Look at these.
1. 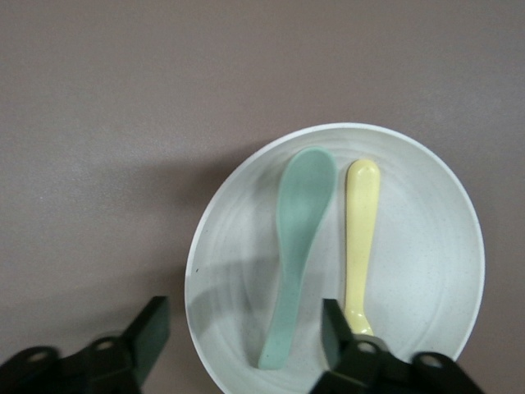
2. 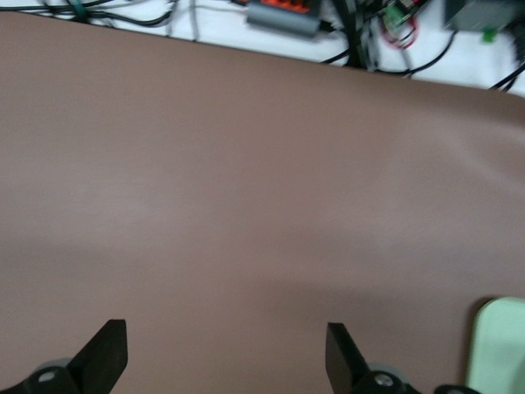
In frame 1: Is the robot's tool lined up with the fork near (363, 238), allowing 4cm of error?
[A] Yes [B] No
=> [B]
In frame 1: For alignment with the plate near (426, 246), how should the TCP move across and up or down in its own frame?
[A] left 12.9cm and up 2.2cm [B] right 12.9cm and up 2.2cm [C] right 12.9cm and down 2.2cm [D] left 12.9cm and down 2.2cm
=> [B]
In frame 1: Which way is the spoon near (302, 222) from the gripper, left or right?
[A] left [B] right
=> [B]
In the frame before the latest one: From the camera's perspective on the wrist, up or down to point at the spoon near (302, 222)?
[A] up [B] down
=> [A]
